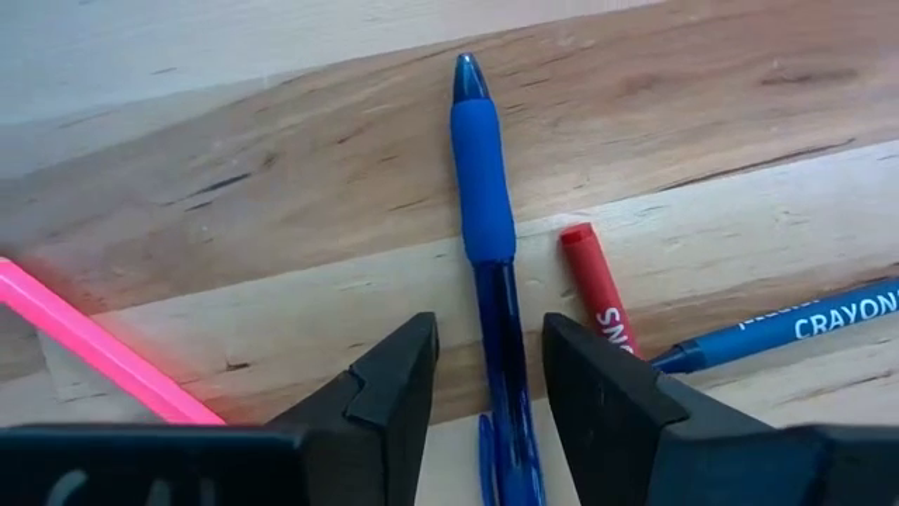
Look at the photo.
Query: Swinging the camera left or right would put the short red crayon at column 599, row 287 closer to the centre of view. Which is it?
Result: right
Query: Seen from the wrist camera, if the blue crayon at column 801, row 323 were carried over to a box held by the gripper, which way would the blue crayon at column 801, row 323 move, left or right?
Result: left
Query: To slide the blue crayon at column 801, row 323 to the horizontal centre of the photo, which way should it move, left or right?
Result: left
